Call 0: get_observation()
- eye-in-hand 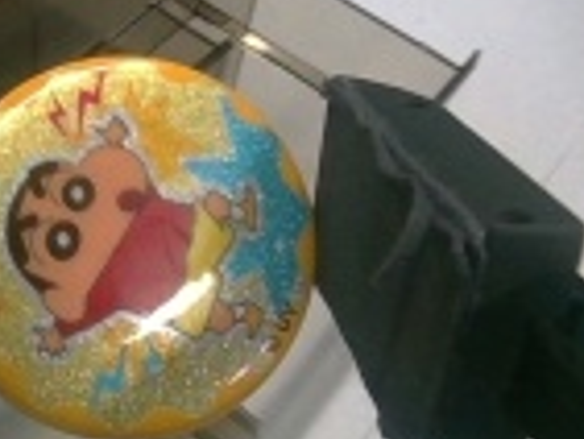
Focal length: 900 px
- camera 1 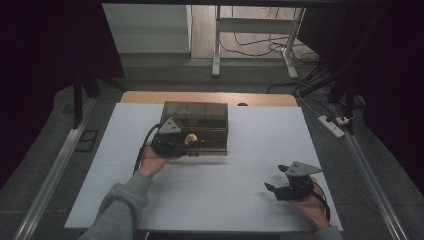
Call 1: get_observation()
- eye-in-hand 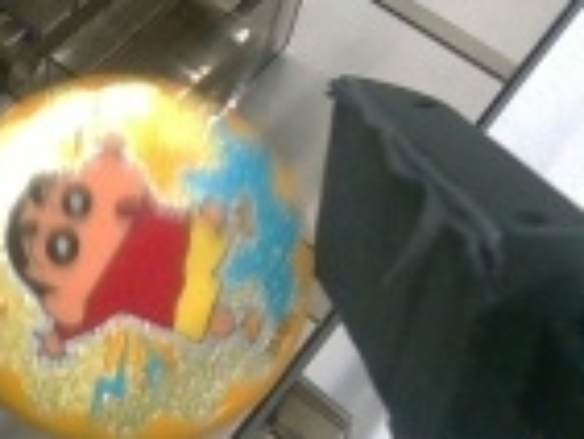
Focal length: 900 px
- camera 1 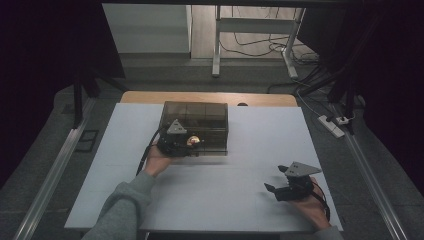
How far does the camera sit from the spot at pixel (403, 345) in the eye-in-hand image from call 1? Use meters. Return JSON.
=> {"estimate_m": 0.094}
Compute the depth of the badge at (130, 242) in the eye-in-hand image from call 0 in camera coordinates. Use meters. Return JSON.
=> {"estimate_m": 0.091}
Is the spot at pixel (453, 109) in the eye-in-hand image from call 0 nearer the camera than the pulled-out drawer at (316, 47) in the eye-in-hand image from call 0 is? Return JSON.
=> {"estimate": false}
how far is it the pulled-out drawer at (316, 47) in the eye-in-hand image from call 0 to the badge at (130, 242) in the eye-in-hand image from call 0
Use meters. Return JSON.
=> {"estimate_m": 0.143}
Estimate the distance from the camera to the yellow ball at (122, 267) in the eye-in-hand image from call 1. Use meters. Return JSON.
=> {"estimate_m": 0.091}
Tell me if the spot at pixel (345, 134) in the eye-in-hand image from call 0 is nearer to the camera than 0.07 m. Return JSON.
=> {"estimate": false}
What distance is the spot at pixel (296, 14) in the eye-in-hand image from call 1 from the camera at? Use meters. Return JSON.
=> {"estimate_m": 0.231}
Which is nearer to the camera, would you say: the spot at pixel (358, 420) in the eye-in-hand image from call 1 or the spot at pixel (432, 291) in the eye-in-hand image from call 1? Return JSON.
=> {"estimate": "spot at pixel (432, 291) in the eye-in-hand image from call 1"}
